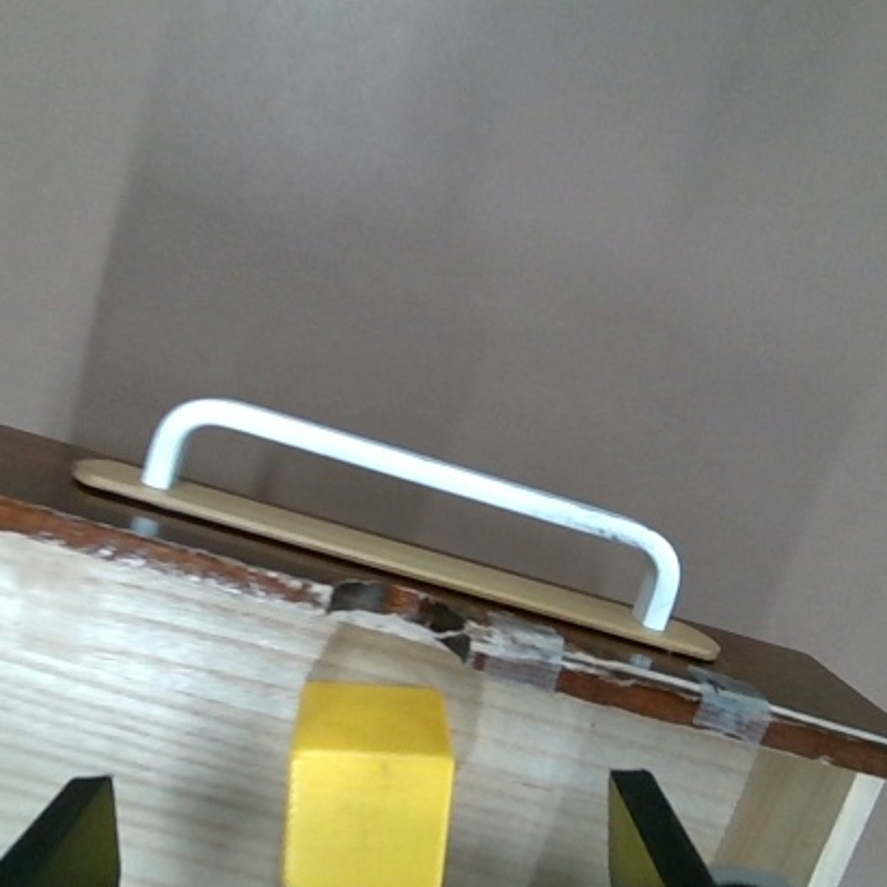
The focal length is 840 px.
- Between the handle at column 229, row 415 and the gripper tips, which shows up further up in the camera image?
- The handle at column 229, row 415
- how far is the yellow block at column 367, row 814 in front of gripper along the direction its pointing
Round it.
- Approx. 3 inches
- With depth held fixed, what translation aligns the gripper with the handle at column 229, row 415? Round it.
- 2 inches to the left; 3 inches up
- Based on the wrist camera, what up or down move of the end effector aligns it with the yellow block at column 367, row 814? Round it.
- 2 inches down
